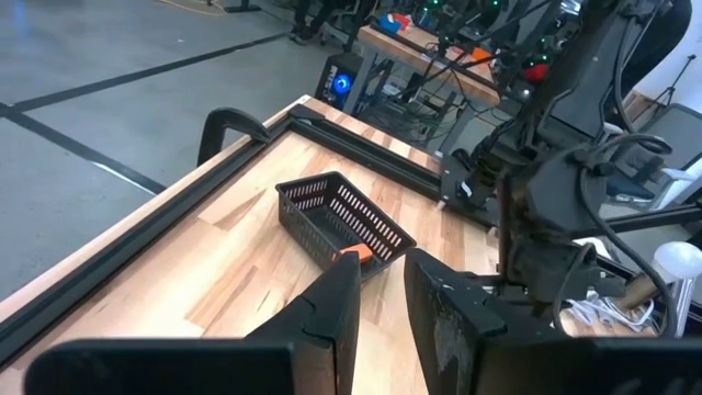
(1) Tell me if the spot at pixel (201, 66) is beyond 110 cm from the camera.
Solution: yep
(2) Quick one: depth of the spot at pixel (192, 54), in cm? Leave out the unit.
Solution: 280.8
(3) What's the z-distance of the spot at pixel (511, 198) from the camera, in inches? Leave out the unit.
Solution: 14.6
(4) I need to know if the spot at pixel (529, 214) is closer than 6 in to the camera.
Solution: nope
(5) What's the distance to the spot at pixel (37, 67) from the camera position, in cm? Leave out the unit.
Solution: 192.4
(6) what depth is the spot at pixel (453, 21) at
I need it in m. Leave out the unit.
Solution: 2.081
